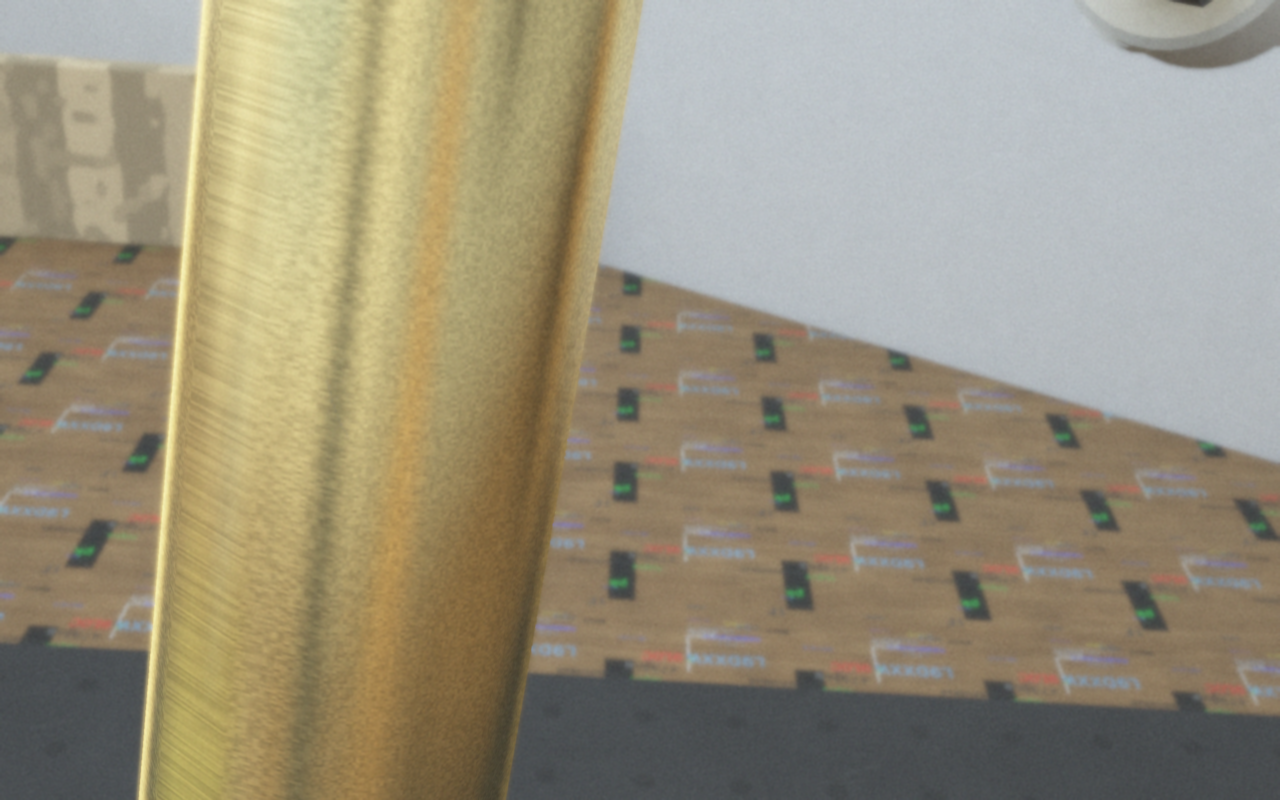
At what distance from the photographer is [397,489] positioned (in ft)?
0.52

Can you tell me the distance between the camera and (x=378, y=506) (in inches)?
6.21

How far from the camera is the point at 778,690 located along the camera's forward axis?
75.5 centimetres

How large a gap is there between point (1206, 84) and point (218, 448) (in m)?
2.37

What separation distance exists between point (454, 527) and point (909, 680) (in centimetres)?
182.7

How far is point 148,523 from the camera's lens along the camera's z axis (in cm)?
211.5

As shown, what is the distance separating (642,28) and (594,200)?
266.6 cm

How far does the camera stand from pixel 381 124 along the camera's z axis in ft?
0.47

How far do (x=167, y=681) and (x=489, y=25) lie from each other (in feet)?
0.28

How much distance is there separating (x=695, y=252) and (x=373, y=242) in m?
2.75

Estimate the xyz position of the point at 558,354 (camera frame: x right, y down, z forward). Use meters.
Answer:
(-0.009, -0.005, 0.165)

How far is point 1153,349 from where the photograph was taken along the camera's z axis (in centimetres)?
250.4

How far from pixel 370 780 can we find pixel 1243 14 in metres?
0.36

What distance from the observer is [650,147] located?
2837 millimetres

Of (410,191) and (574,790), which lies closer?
(410,191)

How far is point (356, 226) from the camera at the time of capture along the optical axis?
14.8cm

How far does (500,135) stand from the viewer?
0.483ft

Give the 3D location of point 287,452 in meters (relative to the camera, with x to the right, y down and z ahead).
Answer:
(-0.036, 0.005, 0.156)

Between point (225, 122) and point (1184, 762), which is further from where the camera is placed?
point (1184, 762)

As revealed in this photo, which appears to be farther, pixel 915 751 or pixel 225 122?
pixel 915 751

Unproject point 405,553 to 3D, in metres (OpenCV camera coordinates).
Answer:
(-0.025, 0.016, 0.160)
